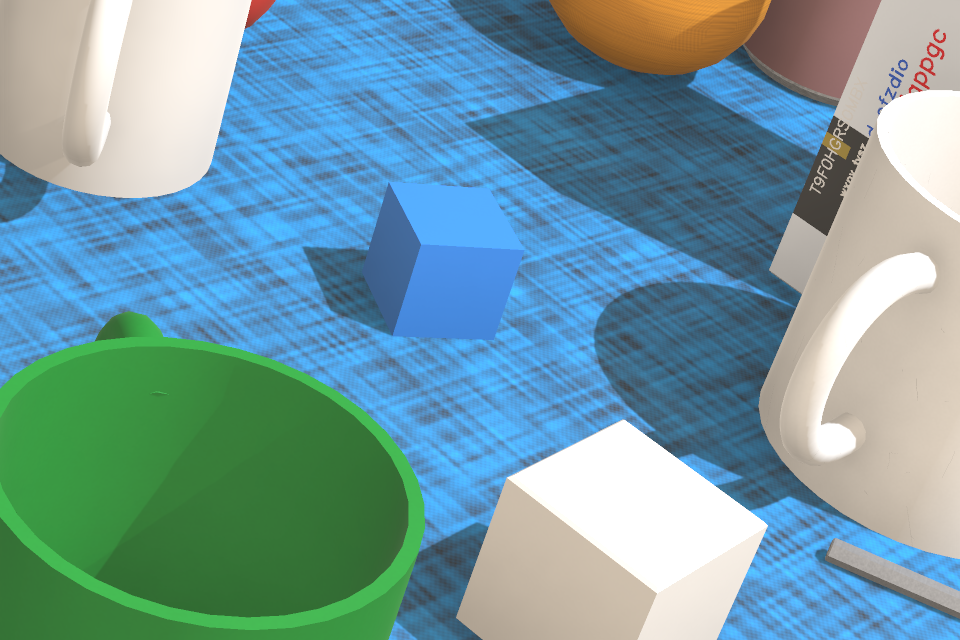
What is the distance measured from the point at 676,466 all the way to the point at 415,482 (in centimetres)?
10.7

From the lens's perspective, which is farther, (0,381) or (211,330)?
(211,330)

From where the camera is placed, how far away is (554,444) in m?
0.565

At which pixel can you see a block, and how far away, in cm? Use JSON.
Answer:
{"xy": [441, 261], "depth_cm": 57.5}

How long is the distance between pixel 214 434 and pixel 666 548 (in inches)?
4.02

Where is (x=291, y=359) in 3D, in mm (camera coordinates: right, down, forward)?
(-48, 10, 564)

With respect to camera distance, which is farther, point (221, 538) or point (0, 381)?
point (0, 381)

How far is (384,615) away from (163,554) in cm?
8.0

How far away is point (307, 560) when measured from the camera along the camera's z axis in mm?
436

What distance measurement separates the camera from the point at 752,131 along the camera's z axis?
749 mm

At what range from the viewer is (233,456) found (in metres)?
0.433

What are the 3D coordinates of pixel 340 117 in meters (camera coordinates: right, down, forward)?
(-0.043, -0.062, 0.676)

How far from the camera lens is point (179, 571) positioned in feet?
1.476

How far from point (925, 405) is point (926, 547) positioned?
0.042 m

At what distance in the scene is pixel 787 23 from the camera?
0.774 m

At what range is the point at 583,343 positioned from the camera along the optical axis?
0.609m

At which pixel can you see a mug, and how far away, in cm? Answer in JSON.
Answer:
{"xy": [196, 498], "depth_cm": 44.0}

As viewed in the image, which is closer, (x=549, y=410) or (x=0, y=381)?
(x=0, y=381)

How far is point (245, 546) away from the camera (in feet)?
1.454
